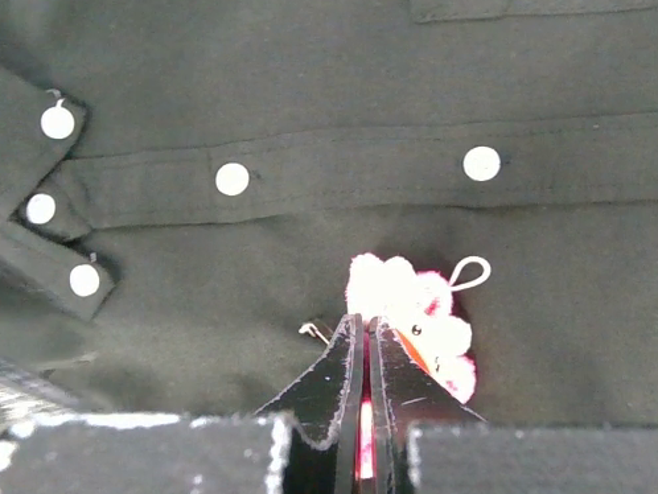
Let me know the depth of the surface at (x=91, y=83). (in centimetres) -> About 21.3 centimeters.
The surface at (x=599, y=333) and the surface at (x=217, y=5): which of them is farther from the lens? -> The surface at (x=217, y=5).
Estimate the distance from the camera to the surface at (x=186, y=152). (in centimetres) -> About 20.2 centimeters.
Given the surface at (x=555, y=333) and the surface at (x=180, y=354), return the one closer to the camera. -> The surface at (x=555, y=333).
For this image, determine the depth of the surface at (x=613, y=127). (in centimetres) -> About 16.6 centimeters.
